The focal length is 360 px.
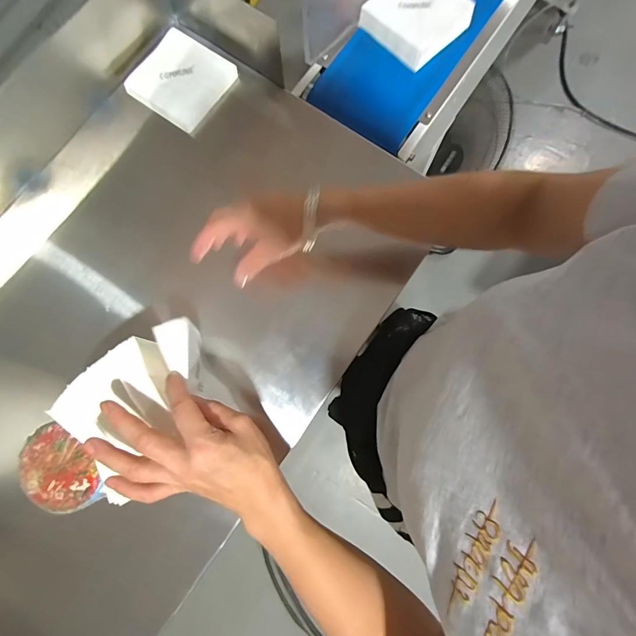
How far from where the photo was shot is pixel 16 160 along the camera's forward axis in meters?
0.478

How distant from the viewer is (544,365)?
0.201 metres

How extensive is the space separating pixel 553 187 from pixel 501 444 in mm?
247

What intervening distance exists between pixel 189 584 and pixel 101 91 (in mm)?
839

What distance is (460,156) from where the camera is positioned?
3.456ft

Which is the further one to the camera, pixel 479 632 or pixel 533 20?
pixel 533 20

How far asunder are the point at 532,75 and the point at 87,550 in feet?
6.715

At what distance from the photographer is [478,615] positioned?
174 millimetres

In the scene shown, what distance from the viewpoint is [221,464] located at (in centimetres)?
28.6

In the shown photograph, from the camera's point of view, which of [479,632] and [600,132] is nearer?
[479,632]

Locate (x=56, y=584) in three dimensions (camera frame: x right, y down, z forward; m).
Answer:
(-0.403, 0.411, 0.558)

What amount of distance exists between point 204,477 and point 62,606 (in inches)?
19.16

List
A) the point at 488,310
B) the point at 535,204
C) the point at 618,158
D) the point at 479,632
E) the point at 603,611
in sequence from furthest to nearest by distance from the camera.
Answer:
the point at 618,158, the point at 535,204, the point at 488,310, the point at 479,632, the point at 603,611

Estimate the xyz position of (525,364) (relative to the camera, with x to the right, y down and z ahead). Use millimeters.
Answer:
(121, 27, 211)

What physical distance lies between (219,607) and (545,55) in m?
2.657

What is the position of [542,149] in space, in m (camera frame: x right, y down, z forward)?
(0.891, -0.669, 1.437)

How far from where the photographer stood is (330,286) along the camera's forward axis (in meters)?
0.529

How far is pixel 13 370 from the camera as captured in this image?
59.6 cm

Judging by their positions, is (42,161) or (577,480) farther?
(42,161)

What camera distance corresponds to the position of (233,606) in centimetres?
155.1

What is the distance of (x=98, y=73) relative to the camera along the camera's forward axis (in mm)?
500

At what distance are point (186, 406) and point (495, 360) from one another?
23.8 cm

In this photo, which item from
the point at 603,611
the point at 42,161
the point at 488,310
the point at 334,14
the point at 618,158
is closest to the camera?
the point at 603,611
